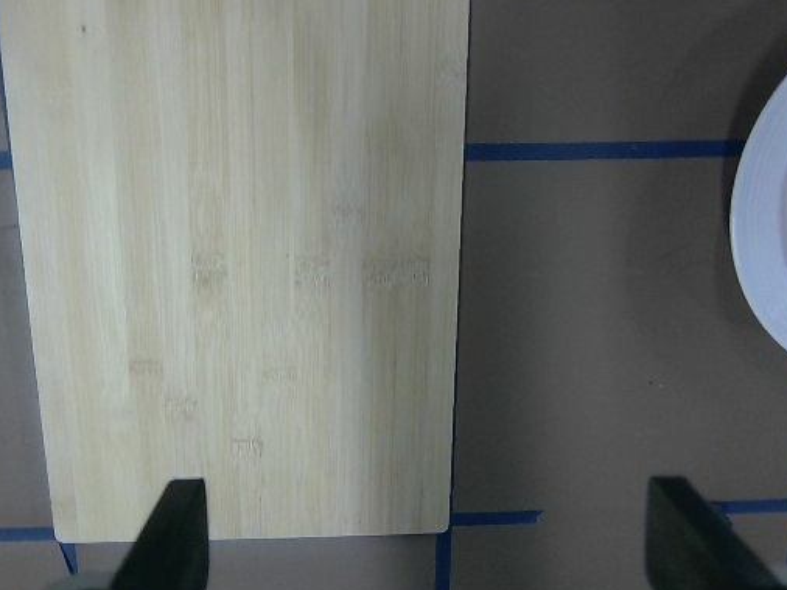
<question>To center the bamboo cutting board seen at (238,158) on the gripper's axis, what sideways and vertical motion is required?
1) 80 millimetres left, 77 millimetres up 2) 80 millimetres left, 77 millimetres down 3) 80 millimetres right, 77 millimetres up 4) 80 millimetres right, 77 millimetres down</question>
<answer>1</answer>
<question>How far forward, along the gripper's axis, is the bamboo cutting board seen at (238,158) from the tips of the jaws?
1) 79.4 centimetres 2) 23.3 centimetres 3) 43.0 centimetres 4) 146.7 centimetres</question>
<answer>2</answer>
